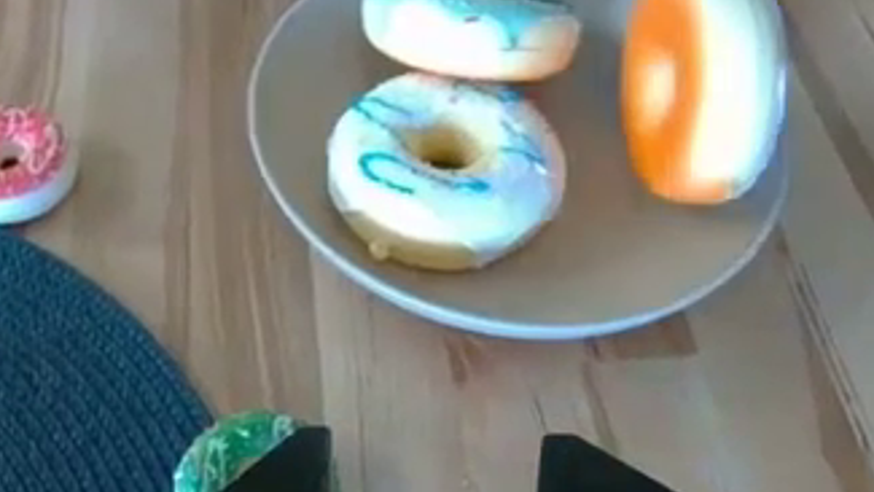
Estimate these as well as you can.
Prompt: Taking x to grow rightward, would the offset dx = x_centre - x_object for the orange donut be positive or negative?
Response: Negative.

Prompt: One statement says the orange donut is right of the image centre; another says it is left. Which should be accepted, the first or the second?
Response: The first.

